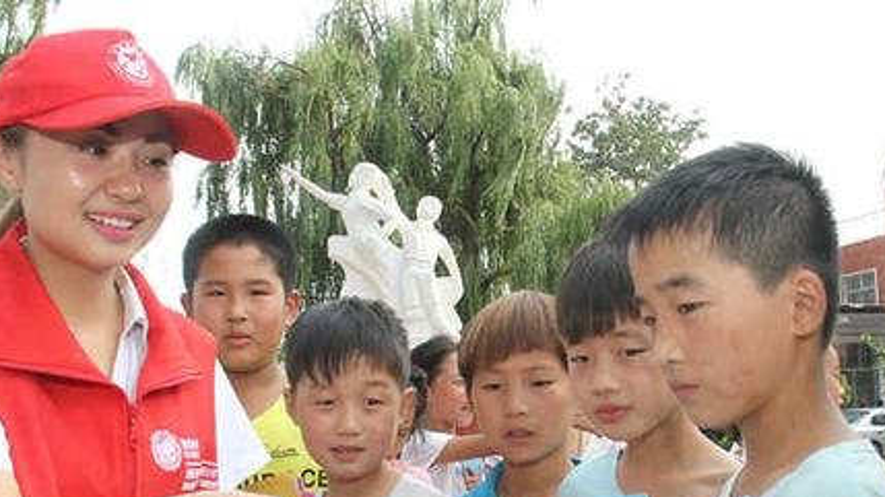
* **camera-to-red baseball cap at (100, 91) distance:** 1.57 m
